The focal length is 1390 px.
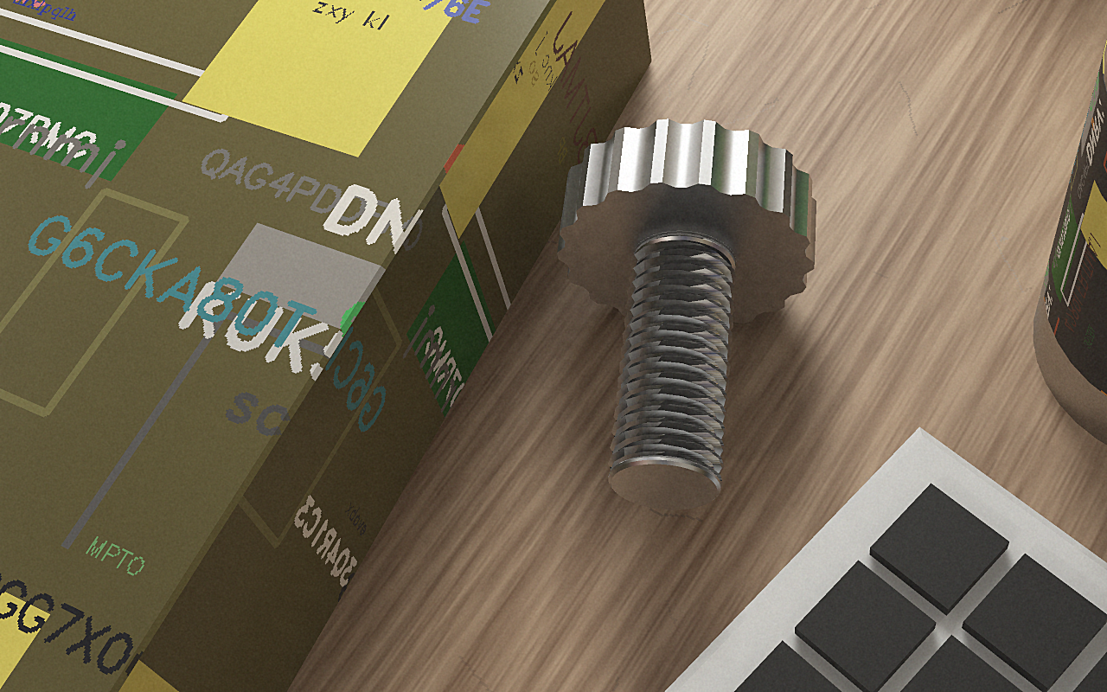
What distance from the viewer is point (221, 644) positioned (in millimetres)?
226

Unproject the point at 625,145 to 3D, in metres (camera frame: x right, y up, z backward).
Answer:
(0.013, 0.036, -0.249)

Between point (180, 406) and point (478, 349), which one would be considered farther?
point (478, 349)

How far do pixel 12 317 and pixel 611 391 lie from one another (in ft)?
0.366

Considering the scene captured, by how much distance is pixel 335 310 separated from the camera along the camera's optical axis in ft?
0.760

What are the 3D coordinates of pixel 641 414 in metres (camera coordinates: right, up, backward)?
(0.015, -0.012, -0.236)

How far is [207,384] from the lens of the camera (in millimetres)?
228

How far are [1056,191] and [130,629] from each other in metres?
0.197

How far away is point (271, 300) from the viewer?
235mm

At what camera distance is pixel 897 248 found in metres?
0.283

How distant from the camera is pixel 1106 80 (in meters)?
0.203

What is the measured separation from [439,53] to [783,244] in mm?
73

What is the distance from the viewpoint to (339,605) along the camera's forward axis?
0.261 metres

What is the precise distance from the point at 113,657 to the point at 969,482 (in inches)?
5.61

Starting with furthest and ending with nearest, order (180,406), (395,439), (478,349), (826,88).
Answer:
(826,88), (478,349), (395,439), (180,406)

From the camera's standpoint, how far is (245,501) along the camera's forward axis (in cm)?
21.8

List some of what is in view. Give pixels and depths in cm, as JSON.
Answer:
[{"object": "bolt", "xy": [685, 276], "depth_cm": 24.9}]

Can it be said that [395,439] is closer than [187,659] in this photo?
No
